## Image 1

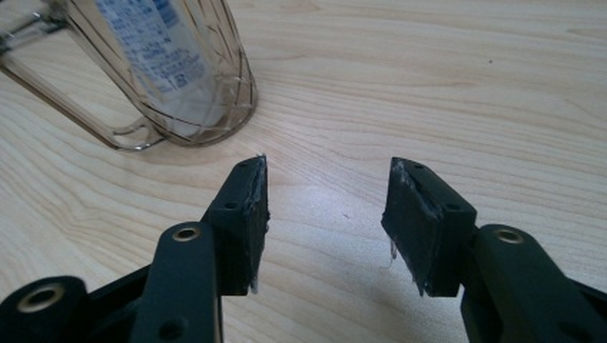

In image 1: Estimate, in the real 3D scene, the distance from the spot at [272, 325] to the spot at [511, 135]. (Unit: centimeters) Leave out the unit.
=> 14.5
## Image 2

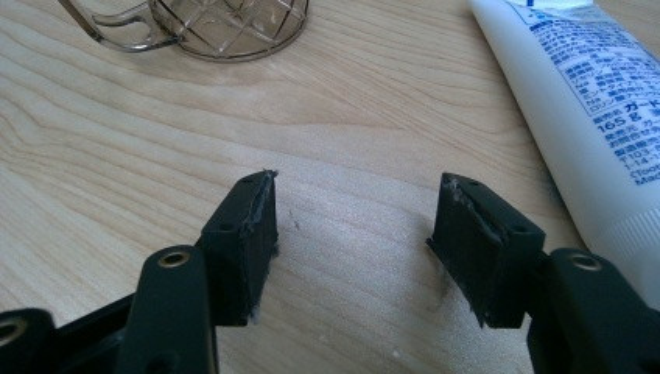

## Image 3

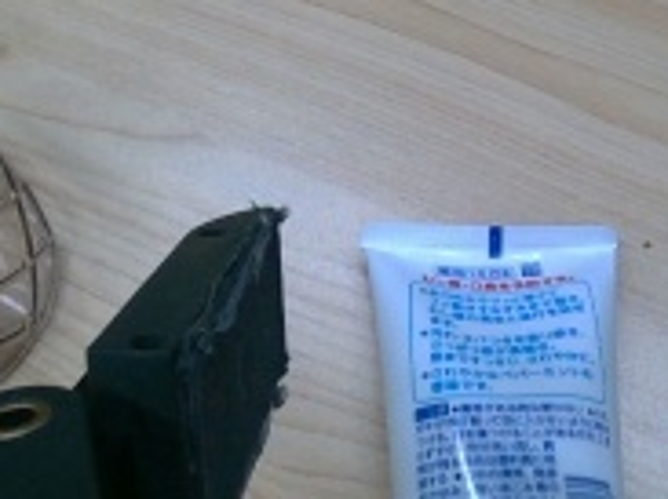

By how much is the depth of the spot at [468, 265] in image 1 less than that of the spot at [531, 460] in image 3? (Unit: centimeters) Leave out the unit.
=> 7.4
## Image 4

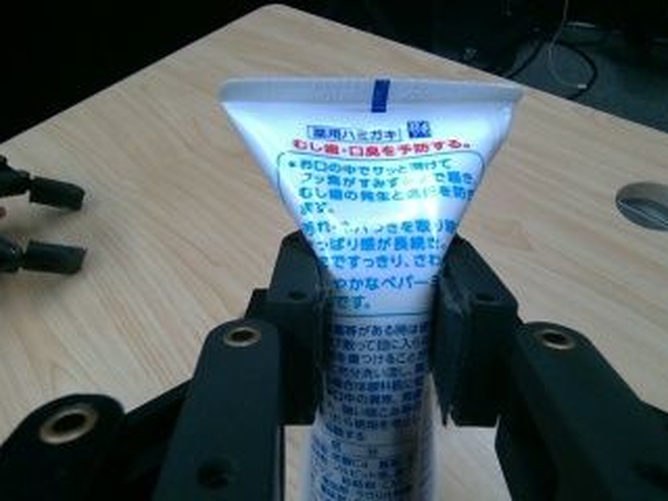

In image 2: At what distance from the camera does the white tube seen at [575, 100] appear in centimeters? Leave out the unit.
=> 10.1
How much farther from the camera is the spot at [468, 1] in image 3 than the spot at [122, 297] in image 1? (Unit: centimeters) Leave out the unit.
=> 16.7
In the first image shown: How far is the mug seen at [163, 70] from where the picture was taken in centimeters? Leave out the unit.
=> 14.9
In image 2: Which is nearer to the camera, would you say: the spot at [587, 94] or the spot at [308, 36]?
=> spot at [587, 94]
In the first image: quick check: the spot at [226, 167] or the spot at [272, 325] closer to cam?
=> spot at [272, 325]
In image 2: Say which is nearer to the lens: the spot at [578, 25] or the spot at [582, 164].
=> spot at [582, 164]
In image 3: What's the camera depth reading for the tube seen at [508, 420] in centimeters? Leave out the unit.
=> 15.1
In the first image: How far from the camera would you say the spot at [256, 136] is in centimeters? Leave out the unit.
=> 18.9
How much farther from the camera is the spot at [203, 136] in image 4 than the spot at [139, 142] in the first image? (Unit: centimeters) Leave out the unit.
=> 25.8
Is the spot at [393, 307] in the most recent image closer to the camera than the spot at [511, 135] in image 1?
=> Yes
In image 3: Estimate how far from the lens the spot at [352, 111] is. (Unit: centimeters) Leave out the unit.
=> 21.9
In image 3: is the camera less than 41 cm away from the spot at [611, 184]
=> Yes
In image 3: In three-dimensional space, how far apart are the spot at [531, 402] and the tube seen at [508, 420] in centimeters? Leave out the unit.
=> 0.6
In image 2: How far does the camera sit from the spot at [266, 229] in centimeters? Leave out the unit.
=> 8.4
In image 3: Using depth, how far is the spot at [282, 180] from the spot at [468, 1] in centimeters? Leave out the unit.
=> 8.0
